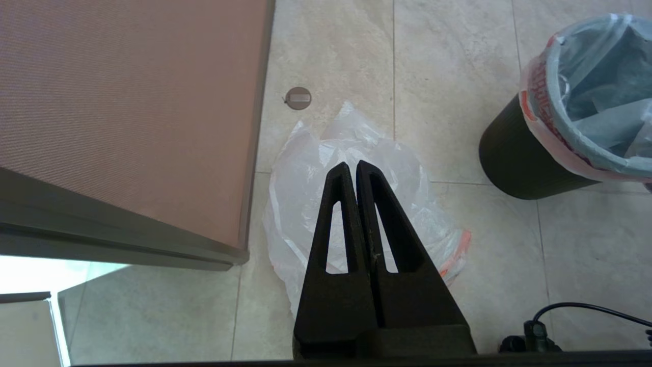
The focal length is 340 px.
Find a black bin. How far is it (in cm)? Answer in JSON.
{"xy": [514, 158], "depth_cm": 64.3}
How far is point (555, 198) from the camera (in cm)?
73.1
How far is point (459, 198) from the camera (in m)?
0.73
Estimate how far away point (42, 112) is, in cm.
17.6
